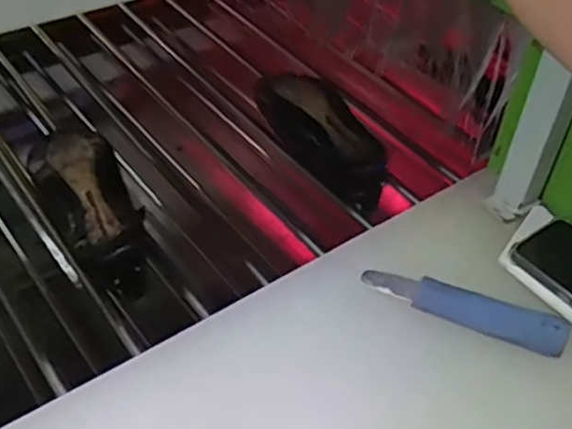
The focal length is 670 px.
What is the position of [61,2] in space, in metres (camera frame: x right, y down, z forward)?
(-0.231, -0.218, 0.699)

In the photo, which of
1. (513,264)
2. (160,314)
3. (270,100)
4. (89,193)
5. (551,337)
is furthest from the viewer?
(160,314)

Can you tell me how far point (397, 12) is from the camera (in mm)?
674

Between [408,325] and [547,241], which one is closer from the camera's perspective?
[408,325]

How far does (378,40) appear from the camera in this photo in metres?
0.720

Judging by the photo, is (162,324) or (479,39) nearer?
(479,39)

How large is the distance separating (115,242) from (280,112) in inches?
10.53

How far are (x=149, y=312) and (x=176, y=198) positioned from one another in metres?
0.216

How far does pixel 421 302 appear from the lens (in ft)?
1.680

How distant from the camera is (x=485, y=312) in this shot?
50.0 centimetres

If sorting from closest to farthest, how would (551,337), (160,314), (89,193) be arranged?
(551,337) → (89,193) → (160,314)

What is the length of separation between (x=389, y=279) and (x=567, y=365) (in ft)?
0.480

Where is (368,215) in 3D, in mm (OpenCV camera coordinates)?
(85, 1, 687)

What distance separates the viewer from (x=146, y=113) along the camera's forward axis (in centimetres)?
106.5

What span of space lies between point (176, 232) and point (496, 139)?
0.492 meters

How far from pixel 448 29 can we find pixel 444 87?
0.217 feet

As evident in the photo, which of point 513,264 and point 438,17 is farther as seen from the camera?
point 438,17

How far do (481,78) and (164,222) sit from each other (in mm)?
505

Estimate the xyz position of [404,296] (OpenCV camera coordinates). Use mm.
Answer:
(93, 64, 520)

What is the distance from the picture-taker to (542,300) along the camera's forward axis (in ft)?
1.748

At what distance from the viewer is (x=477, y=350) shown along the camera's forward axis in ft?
1.633

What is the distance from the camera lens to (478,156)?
674 millimetres

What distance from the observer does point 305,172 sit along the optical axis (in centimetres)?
73.0
